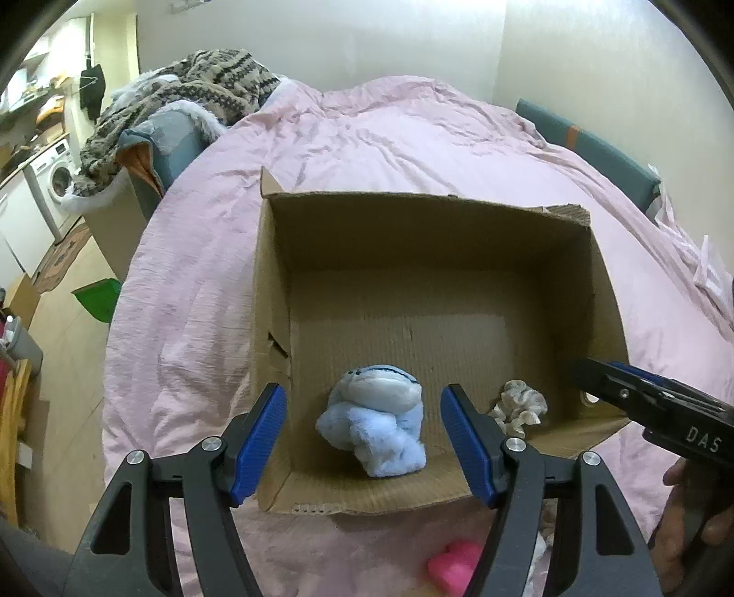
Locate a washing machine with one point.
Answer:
[55,175]

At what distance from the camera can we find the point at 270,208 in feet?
0.548

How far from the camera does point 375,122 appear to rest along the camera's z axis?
2.951 feet

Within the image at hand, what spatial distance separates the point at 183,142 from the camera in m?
0.369

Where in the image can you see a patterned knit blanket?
(184, 92)

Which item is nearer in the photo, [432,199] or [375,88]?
[432,199]

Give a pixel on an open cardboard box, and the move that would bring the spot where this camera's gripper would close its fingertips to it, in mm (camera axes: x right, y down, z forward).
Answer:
[459,221], offset (73, -104, 68)

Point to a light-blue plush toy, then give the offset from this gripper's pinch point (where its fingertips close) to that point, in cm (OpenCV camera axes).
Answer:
(374, 420), offset (0.6, 2.6, 2.0)

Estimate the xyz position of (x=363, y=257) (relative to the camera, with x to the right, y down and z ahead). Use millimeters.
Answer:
(0, -47, 244)

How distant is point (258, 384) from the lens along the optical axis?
129mm

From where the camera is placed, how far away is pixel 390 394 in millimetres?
157

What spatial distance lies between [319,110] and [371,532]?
1365 mm

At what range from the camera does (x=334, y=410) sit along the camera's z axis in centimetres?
17.9

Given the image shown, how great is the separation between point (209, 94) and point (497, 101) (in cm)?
172.4

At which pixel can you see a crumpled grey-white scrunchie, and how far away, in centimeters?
(521, 407), 21.0 centimeters

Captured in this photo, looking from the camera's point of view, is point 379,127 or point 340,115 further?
point 340,115

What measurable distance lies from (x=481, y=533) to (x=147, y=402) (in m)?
0.332

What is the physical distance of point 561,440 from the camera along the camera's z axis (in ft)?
0.553

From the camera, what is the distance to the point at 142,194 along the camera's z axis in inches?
13.21

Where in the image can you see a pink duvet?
(413, 138)

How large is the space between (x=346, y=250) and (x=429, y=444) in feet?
0.577

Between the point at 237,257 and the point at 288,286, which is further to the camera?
the point at 237,257

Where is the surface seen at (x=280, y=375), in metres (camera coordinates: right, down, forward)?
(-0.057, 0.044, 0.184)
